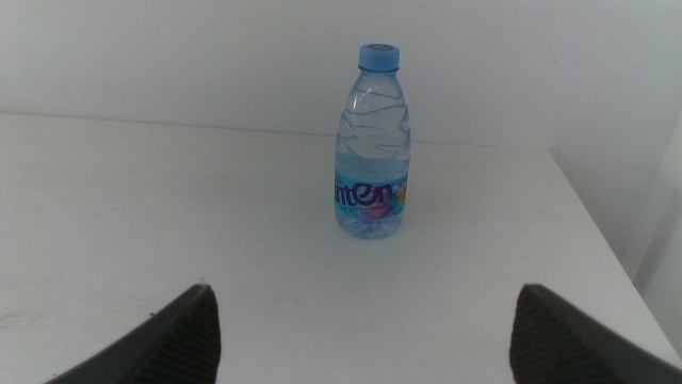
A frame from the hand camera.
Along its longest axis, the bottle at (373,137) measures 16.6 centimetres.
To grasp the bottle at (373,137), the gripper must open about 6.2 centimetres.
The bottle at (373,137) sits 39.1 centimetres from the camera.
